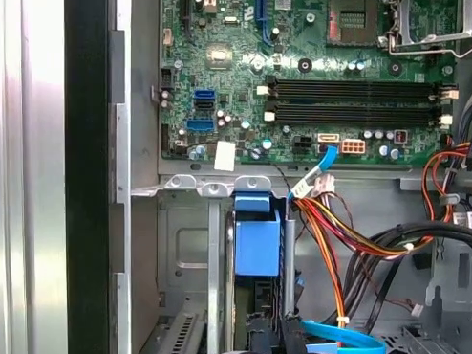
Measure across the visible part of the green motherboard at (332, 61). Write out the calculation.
Physical span ≈ 24.5 cm
Edge pixels: (162, 59), (454, 63)
Apparent span = √((454 − 162)² + (63 − 59)²) = 292 px
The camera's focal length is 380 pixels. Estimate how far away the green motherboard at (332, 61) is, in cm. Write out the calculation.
Depth = focal length × physical span ÷ apparent span = 380 × 24.5 ÷ 292 = 31.9 cm
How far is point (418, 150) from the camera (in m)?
0.319
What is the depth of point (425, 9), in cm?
30.9
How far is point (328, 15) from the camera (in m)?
0.312
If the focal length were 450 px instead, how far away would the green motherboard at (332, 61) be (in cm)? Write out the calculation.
Depth = focal length × physical span ÷ apparent span = 450 × 24.5 ÷ 292 = 37.8 cm
